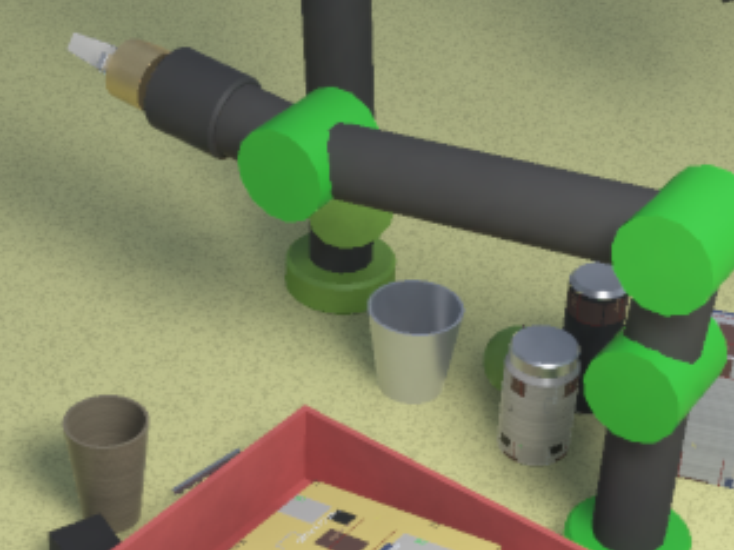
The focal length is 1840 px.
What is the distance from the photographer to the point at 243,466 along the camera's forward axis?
1.45 m

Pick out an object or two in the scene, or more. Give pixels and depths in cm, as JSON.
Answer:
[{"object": "jar", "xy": [539, 396], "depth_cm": 151.1}]

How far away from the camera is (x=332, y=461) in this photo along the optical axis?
4.922ft

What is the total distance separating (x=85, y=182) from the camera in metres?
1.91

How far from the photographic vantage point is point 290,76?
83.30 inches

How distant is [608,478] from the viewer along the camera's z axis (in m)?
1.40

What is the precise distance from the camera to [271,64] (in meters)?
2.14

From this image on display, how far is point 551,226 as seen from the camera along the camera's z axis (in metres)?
1.31

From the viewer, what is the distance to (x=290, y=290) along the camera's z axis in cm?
174.9
